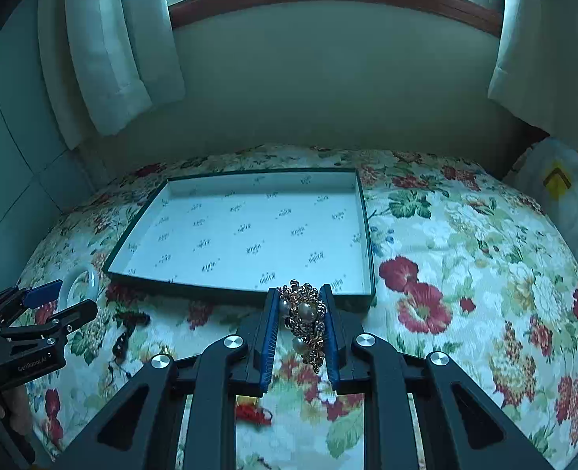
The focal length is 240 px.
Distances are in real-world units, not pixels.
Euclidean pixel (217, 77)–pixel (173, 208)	34 cm
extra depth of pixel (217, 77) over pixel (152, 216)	11 cm
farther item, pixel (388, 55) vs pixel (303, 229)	Pixel (388, 55)
